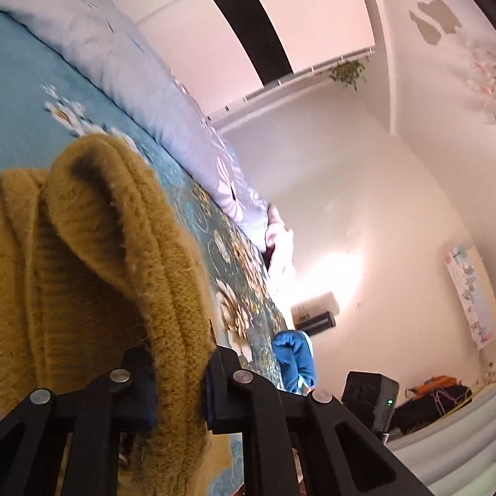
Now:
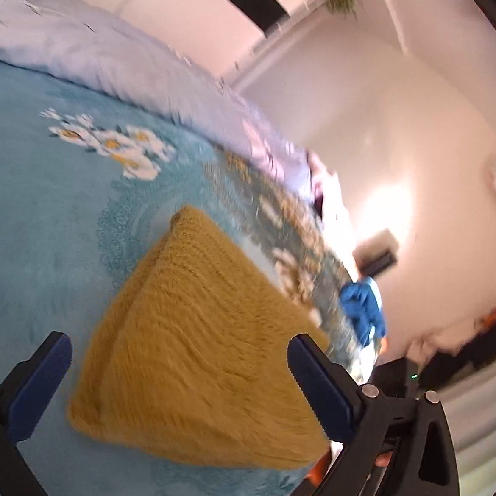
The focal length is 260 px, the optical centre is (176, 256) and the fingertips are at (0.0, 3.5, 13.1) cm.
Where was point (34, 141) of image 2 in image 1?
[27, 107]
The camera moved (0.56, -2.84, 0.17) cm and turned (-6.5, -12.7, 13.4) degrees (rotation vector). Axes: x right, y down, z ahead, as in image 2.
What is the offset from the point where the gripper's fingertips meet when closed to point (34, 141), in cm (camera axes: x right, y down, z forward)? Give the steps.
Match in image 1: (27, 107)
Lens distortion: too large to triangulate
Depth by eye ≈ 24.7 cm
Right of the camera ≈ -16.5 cm
Down from the camera ≈ -13.3 cm
Offset = (right, down, depth) - fingertips = (-16.5, -13.3, 24.7) - (0.0, 3.5, 13.1) = (-16.5, -16.8, 11.6) cm
Between the fingers? no
